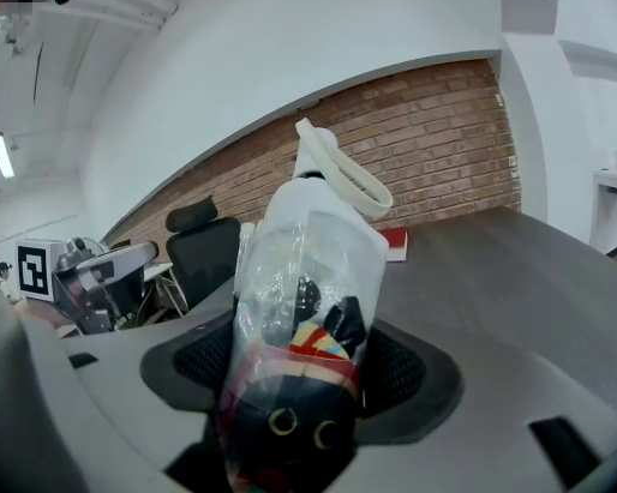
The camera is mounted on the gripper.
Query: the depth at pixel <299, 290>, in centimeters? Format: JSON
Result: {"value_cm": 6.5}
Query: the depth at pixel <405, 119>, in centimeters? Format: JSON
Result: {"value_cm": 66.1}
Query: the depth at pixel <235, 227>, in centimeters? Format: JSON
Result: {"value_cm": 99.4}
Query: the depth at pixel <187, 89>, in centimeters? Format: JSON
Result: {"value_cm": 75.0}
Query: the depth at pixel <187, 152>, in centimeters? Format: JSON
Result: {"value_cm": 93.3}
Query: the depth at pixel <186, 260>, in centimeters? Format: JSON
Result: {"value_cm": 100.4}
